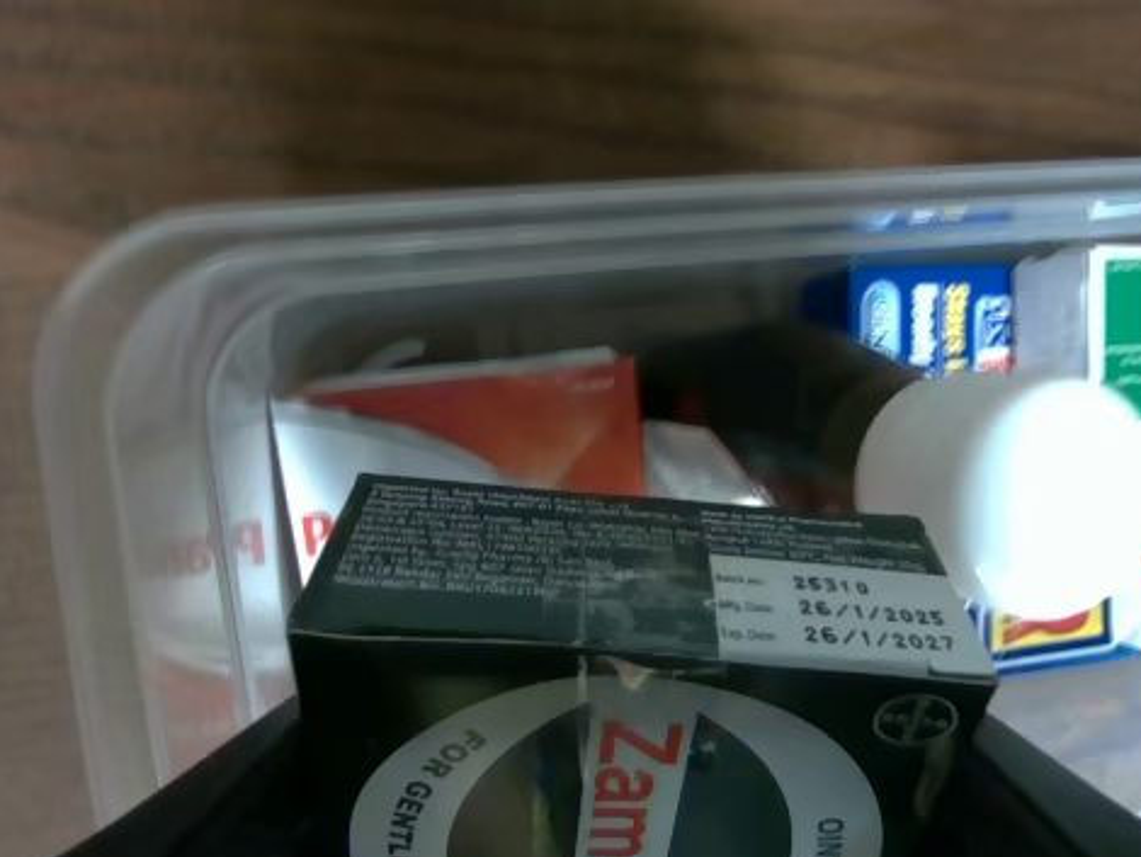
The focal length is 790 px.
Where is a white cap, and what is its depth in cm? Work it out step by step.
Pixel: (1001, 450)
Opposite edges: (994, 606), (1004, 374)
Span in the image = sqrt((1004 - 994)**2 + (606 - 374)**2) = 232 px
Real span ~ 2.7 cm
Depth = focal length * real span / span in the image = 790 * 2.7 / 232 = 9.2 cm
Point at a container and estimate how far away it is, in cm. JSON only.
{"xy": [236, 302], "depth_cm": 17.0}
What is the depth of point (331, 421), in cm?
14.6
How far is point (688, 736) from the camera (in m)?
0.07
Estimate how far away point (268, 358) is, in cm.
17.3
